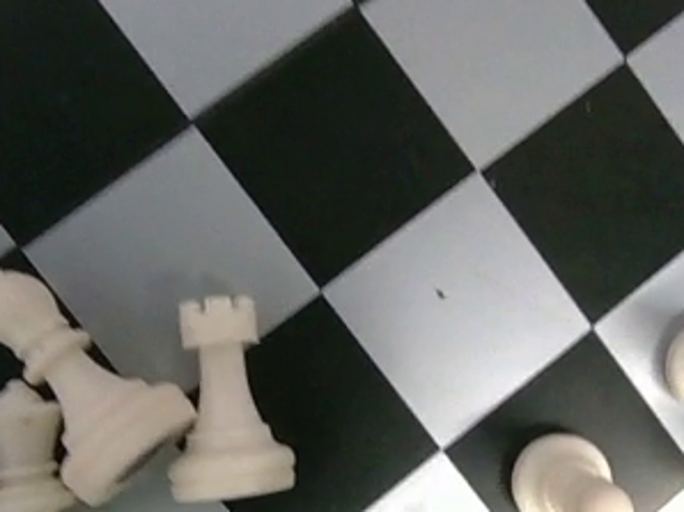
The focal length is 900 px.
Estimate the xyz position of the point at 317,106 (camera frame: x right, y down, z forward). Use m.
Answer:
(-0.004, -0.023, 0.141)

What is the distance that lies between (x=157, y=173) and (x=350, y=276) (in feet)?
0.109

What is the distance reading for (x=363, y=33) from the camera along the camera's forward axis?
0.142 meters

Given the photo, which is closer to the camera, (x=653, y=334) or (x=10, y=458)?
(x=10, y=458)

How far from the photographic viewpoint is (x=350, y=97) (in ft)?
0.464

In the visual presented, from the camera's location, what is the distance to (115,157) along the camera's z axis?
13.8cm

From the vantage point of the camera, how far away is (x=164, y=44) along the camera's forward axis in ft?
0.455

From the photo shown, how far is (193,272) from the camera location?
13.8 cm

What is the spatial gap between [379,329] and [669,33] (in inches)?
2.72

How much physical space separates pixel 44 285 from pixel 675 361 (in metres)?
0.099

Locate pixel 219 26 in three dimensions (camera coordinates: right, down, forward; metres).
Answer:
(-0.019, -0.035, 0.140)

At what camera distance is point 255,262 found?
139mm

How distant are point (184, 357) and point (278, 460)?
23mm

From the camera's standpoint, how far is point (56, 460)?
0.423 feet

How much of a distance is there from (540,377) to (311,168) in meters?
0.049

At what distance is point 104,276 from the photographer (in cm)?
13.7

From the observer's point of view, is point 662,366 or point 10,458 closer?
point 10,458

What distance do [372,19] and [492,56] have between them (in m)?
0.020

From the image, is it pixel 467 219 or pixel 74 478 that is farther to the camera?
pixel 467 219

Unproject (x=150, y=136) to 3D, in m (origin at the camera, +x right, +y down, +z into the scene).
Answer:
(-0.029, -0.018, 0.138)

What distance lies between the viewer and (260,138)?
0.458 ft
